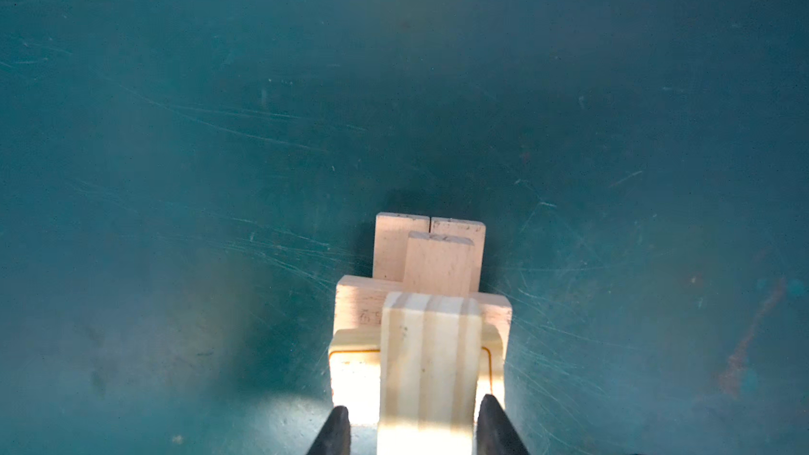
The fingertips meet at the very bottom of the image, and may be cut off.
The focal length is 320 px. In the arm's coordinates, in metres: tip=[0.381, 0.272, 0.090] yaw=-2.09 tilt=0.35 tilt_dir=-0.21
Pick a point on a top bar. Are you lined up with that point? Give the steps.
Top bar: pixel (426, 370)
Spot straight below the gripper: (393, 420)
Gap right in the picture ≈ 0.009 m
Gap up in the picture ≈ 0.018 m
Picture right, in the arm's axes = (cos(yaw), sin(yaw)) = (cos(-2.09), sin(-2.09)) = (-0.496, -0.868)
Picture up, in the arm's axes = (-sin(yaw), cos(yaw)) = (0.868, -0.496)
Move = gap right × picture right + gap up × picture up = 0.009 × (-0.496, -0.868) + 0.018 × (0.868, -0.496) = (0.011, -0.017) m
New position = tip + move = (0.381, 0.272) + (0.011, -0.017) = (0.392, 0.255) m
Length of the move = √(0.011² + (-0.017)²) = 0.02025 m
Lined up (within 0.02 m)? 0.02025 ≥ 0.02, so no
